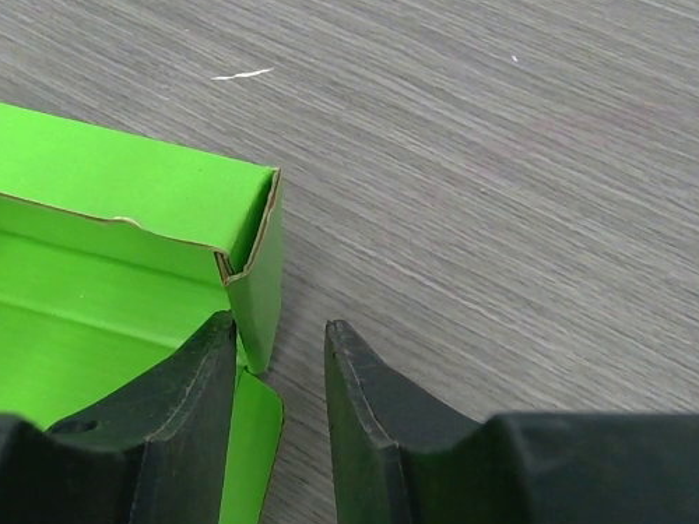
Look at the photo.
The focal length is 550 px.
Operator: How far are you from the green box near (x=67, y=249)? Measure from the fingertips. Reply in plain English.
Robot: About 84 mm.
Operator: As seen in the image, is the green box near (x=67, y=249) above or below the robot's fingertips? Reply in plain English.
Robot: In the image, the green box near (x=67, y=249) is above the robot's fingertips.
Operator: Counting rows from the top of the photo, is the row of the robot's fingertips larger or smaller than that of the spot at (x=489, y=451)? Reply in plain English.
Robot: The row number is smaller for the robot's fingertips.
